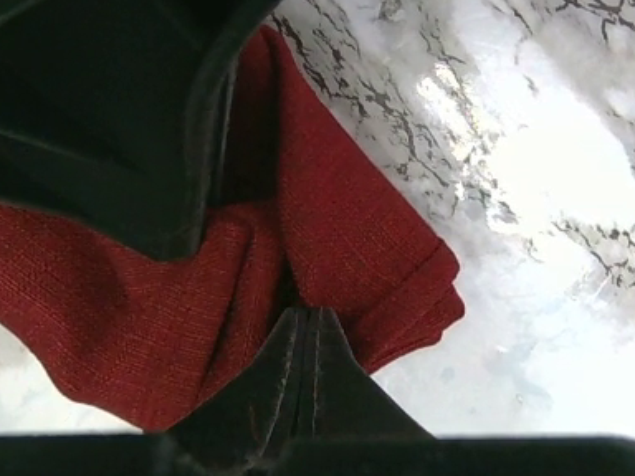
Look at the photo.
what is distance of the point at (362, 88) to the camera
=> 16.1 cm.
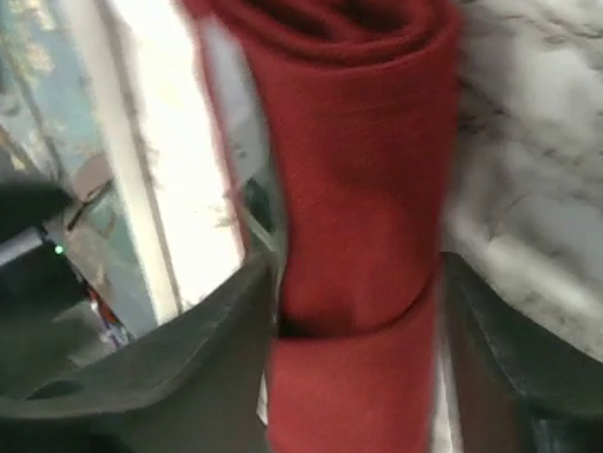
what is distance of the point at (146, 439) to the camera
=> 7.4 cm.
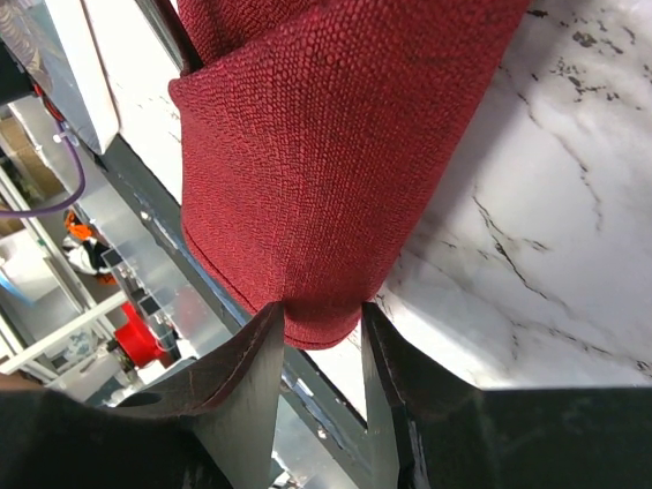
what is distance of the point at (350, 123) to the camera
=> 8.4 cm.
